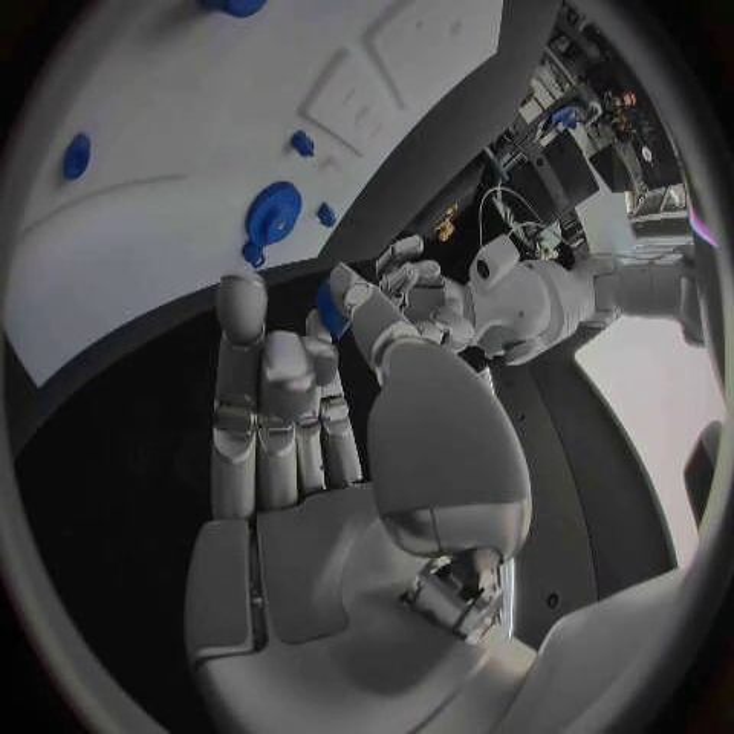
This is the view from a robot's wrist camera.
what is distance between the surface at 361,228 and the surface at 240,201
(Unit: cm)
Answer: 31.7 cm
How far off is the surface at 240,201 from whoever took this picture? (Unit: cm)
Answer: 13.5 cm
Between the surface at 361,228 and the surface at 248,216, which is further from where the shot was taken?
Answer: the surface at 361,228
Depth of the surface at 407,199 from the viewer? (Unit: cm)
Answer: 43.7 cm
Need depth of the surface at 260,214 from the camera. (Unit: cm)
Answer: 15.2 cm
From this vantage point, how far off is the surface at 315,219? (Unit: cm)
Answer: 24.7 cm
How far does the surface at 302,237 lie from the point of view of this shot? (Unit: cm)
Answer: 26.0 cm
